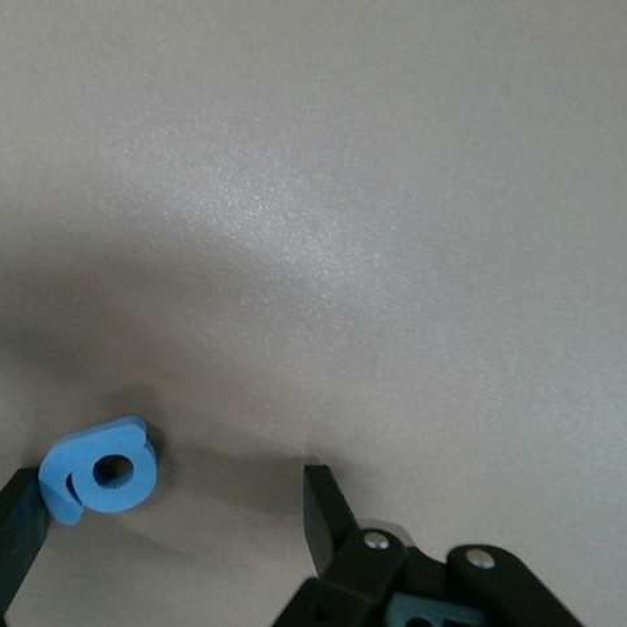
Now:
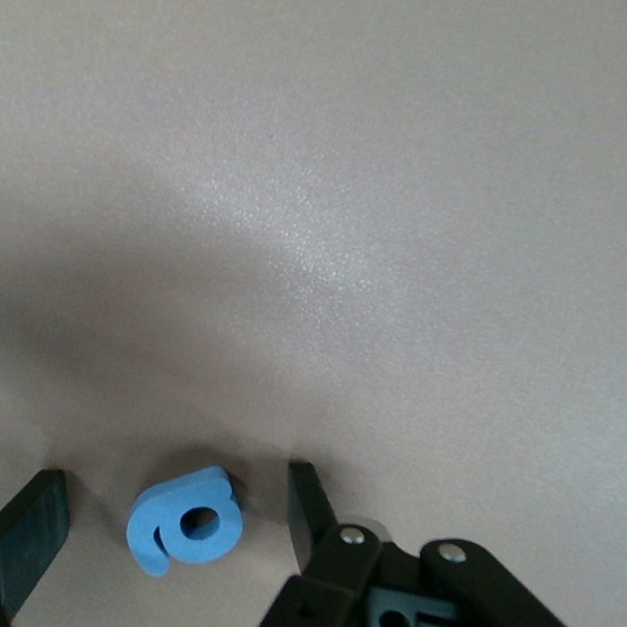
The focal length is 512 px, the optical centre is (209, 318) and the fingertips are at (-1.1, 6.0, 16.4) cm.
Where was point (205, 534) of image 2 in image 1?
[119, 483]
